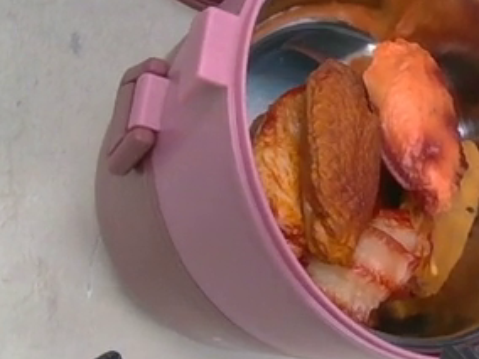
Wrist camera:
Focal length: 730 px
Q1. How far is the food at x=405, y=81 from me, looking through this camera, in cm? Round it. Leave out the unit.
A1. 26

Q2. How long do you think the food at x=405, y=81 is, in cm? Round it. Leave out the unit.
A2. 6

